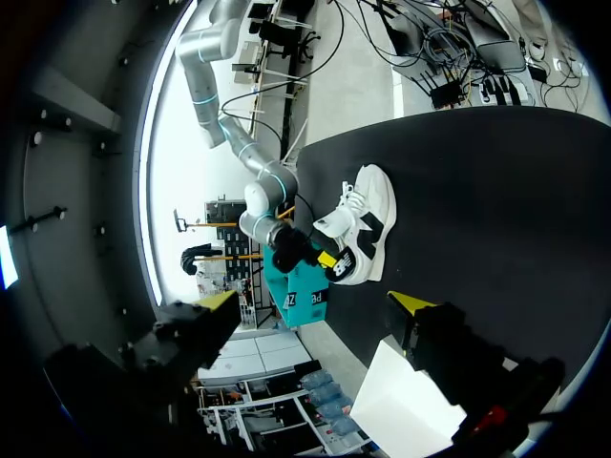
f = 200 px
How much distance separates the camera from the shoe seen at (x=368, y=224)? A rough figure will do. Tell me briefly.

Approximately 0.4 m.

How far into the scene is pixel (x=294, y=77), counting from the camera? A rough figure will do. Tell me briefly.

Approximately 2.6 m.

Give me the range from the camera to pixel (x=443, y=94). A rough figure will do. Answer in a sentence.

It's about 0.7 m away.

